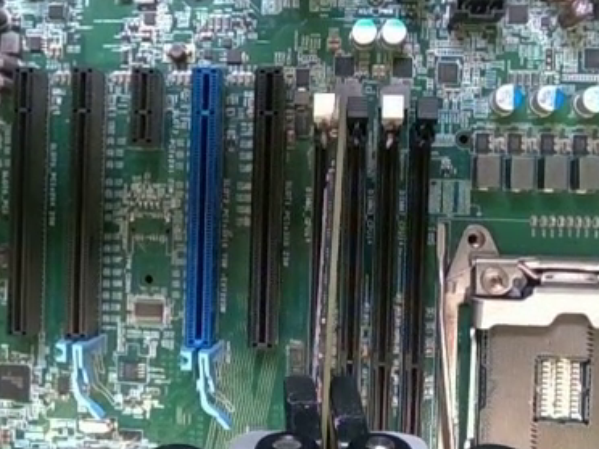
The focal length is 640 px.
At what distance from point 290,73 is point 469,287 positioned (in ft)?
0.296

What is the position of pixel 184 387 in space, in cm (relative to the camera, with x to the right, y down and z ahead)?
(-3.9, 5.4, 21.1)

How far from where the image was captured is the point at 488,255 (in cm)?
20.5

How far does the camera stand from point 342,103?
199 millimetres

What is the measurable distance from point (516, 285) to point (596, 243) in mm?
29

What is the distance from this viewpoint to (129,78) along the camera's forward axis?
0.211 meters

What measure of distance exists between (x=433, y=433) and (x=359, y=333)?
0.040m

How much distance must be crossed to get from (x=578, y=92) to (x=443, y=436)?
118 millimetres

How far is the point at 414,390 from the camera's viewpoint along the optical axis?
205mm

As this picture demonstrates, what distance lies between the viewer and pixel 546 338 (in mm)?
203

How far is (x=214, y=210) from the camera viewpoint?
205 millimetres

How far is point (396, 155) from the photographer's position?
0.204 m

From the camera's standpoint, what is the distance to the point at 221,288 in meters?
0.211

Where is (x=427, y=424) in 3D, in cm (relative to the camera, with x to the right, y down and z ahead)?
(4.1, 6.4, 20.6)
